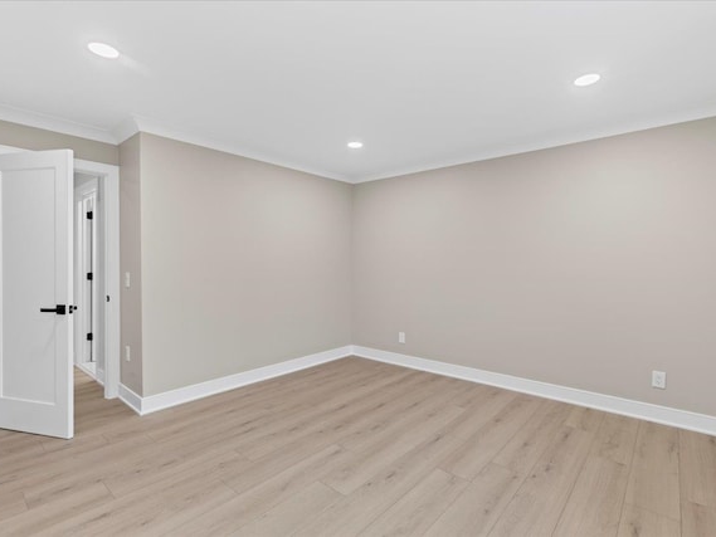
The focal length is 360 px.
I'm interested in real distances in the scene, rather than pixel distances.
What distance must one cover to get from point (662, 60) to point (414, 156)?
228 cm

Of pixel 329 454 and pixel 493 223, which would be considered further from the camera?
pixel 493 223

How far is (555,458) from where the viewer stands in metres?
2.40

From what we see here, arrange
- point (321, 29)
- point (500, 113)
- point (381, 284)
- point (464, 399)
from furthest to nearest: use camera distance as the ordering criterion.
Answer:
point (381, 284), point (464, 399), point (500, 113), point (321, 29)

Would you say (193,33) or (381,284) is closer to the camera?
(193,33)

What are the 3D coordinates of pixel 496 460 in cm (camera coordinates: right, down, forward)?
(91, 127, 238)

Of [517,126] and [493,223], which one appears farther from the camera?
[493,223]

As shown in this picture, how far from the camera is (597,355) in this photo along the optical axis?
3.23 meters

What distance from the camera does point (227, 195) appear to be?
12.3ft

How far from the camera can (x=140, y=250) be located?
10.4 feet

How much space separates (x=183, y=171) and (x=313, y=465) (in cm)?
277

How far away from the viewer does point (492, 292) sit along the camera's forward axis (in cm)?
387

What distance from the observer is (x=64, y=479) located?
2194 mm

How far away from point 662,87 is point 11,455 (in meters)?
5.04

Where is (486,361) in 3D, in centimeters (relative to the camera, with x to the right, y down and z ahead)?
(139, 101, 391)

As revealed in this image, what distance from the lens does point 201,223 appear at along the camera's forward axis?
3.55 meters

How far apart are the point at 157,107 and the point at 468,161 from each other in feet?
9.91

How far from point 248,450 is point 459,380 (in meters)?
2.39

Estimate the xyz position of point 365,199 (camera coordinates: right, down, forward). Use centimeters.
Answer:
(11, -96, 503)

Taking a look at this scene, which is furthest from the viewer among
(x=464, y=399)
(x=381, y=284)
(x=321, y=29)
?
(x=381, y=284)

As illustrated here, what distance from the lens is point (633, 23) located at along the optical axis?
1812mm

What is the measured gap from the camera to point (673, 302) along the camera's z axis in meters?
2.88

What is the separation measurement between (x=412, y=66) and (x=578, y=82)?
45.5 inches
